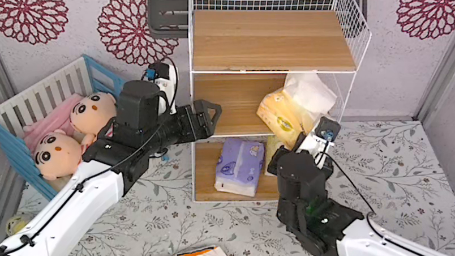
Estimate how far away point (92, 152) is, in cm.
61.2
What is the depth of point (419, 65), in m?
1.155
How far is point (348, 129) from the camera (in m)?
1.222
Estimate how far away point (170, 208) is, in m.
1.051
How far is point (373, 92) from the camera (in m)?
1.237
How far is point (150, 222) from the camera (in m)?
1.025
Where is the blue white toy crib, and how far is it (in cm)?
(11, 118), 100.6 cm
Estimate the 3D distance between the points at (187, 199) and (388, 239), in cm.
58.2
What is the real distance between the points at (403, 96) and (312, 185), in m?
0.808
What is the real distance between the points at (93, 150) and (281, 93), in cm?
41.4
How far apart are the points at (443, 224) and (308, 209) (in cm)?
58.3
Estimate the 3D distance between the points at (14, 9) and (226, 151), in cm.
62.1
